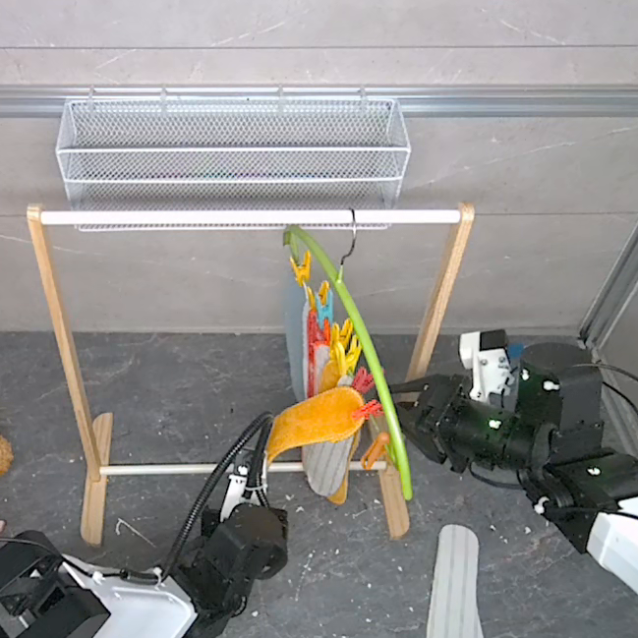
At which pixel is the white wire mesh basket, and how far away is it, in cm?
(119, 146), 93.8 cm
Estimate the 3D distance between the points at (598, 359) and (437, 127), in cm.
55.9
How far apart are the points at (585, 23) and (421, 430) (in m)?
0.576
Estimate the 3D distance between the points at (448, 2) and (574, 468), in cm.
59.2
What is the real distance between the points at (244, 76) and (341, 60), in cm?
12.4
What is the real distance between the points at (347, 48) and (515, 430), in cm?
52.9
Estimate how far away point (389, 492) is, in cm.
102.8
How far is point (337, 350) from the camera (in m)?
0.823
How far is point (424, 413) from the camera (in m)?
0.718
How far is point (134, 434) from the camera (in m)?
1.100
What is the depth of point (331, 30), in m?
0.874
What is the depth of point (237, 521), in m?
0.716
